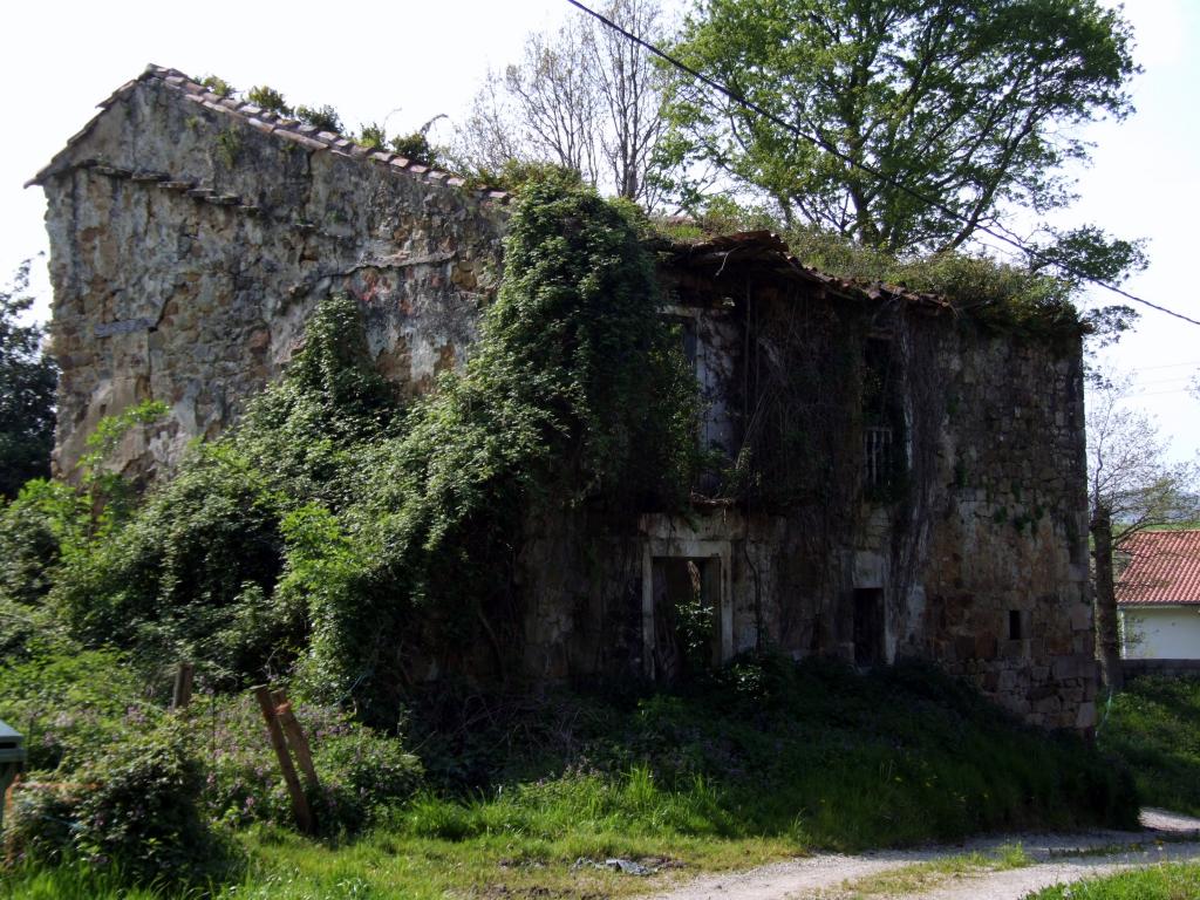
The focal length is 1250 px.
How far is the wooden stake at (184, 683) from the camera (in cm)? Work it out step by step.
Edges: (187, 662), (179, 709)
Actual span ~ 35.6 cm
Span in the image = sqrt((187 - 179)**2 + (709 - 662)**2) = 48 px
Depth = focal length * actual span / span in the image = 1250 * 35.6 / 48 = 927.1 cm
